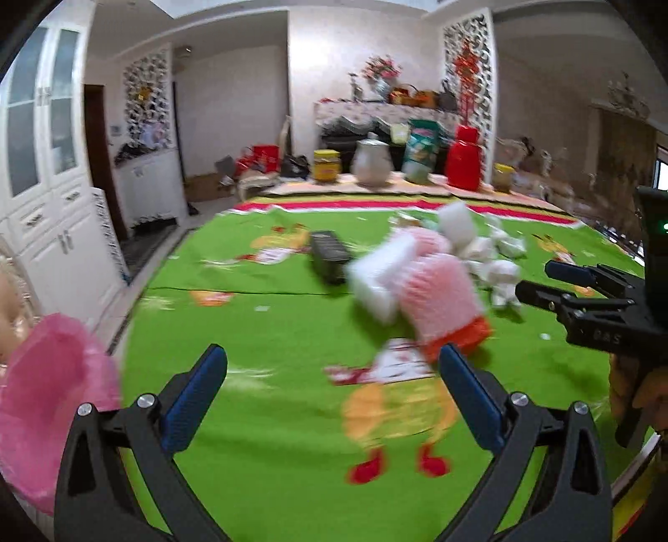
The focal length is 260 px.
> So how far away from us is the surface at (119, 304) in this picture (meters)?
The surface at (119, 304) sits about 1.453 meters away.
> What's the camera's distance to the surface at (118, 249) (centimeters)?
157.4 centimeters.
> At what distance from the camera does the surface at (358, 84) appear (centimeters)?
It's about 219.4 centimeters away.
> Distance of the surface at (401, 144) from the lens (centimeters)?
Roughly 222.1 centimeters.
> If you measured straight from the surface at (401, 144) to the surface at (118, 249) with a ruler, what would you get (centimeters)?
roughly 273.4 centimeters
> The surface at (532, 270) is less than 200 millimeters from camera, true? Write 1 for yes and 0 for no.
0
